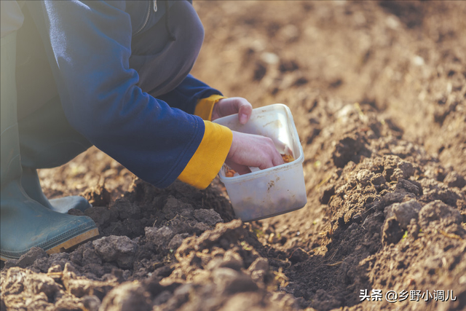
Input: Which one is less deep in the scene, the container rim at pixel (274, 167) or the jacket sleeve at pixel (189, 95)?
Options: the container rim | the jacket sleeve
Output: the container rim
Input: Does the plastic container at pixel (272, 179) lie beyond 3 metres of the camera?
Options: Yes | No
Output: No
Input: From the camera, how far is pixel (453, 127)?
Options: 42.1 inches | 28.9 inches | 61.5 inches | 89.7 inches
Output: 61.5 inches
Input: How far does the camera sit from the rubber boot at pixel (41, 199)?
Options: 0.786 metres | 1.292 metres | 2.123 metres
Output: 1.292 metres
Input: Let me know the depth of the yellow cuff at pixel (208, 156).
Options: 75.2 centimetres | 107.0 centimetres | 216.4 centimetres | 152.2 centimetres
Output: 107.0 centimetres
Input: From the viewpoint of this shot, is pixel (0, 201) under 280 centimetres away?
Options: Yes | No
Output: Yes
